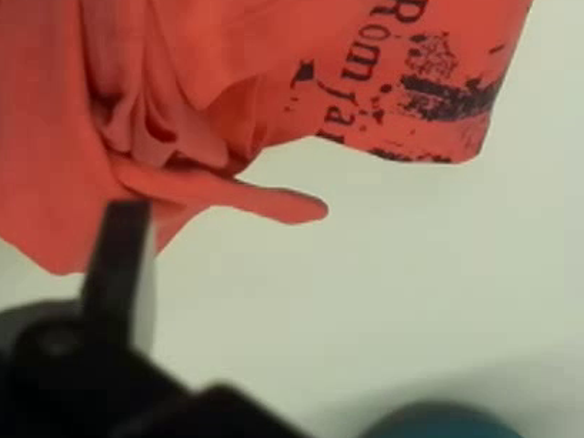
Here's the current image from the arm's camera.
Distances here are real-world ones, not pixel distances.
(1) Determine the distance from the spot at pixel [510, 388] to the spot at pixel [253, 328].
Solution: Around 0.131 meters
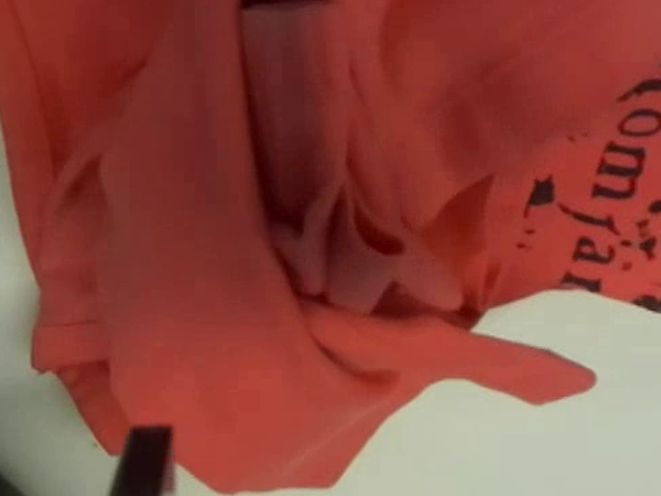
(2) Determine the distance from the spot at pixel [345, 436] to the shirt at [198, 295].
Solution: Around 0.077 meters
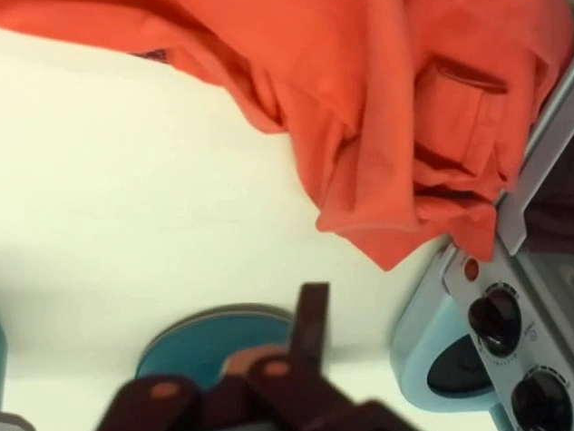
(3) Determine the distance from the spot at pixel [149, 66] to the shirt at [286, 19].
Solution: Around 0.073 meters
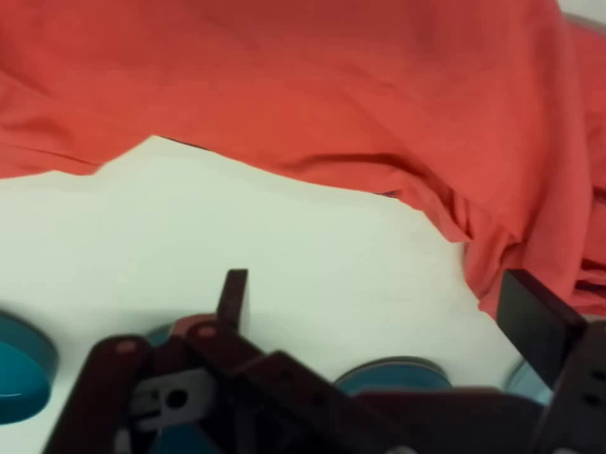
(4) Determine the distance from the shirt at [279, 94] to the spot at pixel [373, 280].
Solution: Around 0.172 meters
